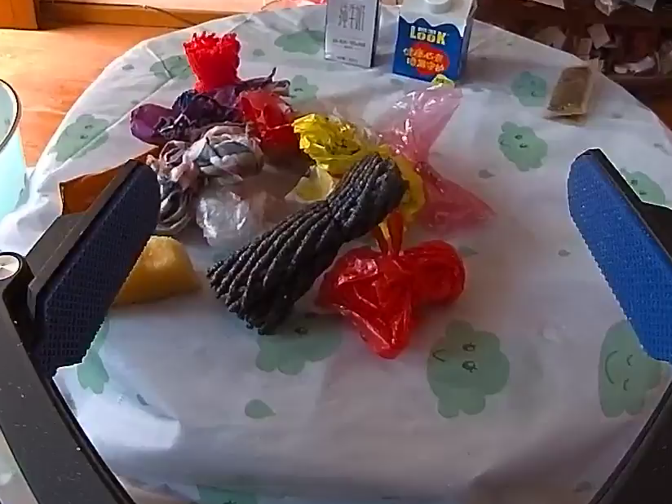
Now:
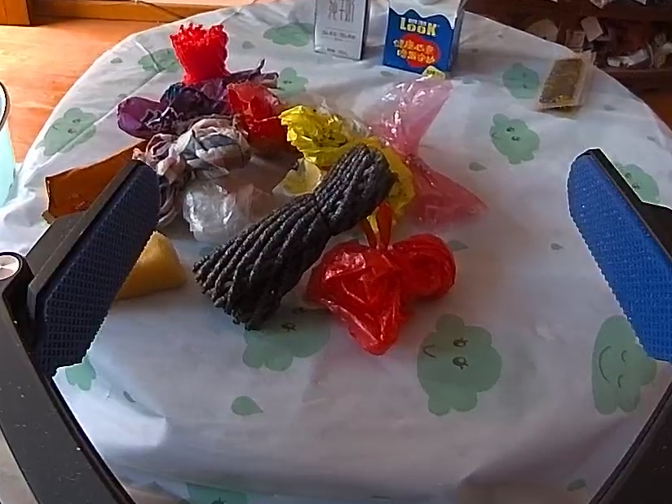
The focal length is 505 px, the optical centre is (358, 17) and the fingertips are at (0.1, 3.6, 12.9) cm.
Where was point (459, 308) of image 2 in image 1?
[468, 313]
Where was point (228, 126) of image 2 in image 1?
[241, 134]
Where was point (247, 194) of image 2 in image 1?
[260, 201]
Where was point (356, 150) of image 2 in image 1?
[369, 158]
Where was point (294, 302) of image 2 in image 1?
[307, 307]
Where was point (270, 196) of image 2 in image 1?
[283, 202]
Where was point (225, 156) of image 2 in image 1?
[239, 163]
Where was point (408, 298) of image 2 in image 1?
[419, 303]
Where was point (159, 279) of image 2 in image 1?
[173, 283]
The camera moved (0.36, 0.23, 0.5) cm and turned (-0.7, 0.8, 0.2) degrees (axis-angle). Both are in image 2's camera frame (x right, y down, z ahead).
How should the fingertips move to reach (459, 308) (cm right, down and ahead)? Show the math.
Match in image 1: (468, 313)
Lens distortion: too large to triangulate
Estimated depth ~ 25.9 cm
Right of the camera ~ 6.0 cm
Down from the camera ~ 17.3 cm
Offset = (right, down, depth) - fingertips = (6.0, 17.3, 25.9) - (0.1, 3.6, 12.9) = (5.9, 13.7, 13.0) cm
Would closing now pinch that exact spot? no
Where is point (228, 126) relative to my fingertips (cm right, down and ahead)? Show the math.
Match in image 1: (241, 134)
Lens distortion: small
Corrected for the turn = (241, 134) rotated by (0.7, -0.8, -0.2) degrees = (234, 128)
Shift in x = 234 - 228 = 6 px, too small to triangulate
Estimated depth ~ 34.9 cm
Right of the camera ~ -9.3 cm
Down from the camera ~ 7.8 cm
Offset = (right, down, depth) - fingertips = (-9.3, 7.8, 34.9) - (0.1, 3.6, 12.9) = (-9.4, 4.2, 22.0) cm
Would closing now pinch that exact spot? no
